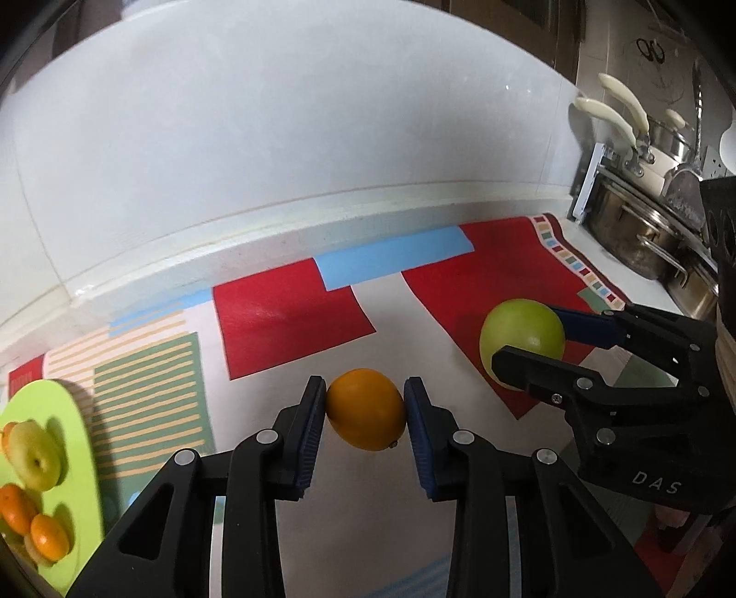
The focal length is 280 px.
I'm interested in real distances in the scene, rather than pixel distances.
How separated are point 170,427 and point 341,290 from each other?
6.24 inches

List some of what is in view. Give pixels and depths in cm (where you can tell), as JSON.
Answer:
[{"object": "green fruit", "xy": [522, 334], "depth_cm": 12.3}, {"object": "lime-green plate", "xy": [69, 414]}, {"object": "yellow-green apple", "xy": [35, 456]}, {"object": "colourful mat", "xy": [295, 318], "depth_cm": 19.7}]

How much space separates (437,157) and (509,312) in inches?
7.44

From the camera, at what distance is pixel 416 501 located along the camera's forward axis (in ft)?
0.390

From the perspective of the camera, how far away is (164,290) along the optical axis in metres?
0.186

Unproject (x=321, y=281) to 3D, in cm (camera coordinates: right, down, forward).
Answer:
(-3.4, -2.4, 21.8)

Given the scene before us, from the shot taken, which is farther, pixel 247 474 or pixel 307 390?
pixel 307 390

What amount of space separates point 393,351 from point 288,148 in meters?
0.168

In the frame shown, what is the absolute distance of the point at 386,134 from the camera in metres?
0.206

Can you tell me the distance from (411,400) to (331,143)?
194 millimetres

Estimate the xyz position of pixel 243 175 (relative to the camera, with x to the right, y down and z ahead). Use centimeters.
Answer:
(-9.1, -10.2, 18.0)

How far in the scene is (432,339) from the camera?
0.197 m

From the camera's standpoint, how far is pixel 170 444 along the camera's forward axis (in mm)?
126

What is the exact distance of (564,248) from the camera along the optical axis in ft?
1.014

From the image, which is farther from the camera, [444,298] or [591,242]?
[591,242]

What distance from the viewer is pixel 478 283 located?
0.235 metres

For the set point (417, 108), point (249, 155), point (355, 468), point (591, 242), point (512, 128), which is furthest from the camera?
point (591, 242)

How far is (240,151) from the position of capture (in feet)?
0.543
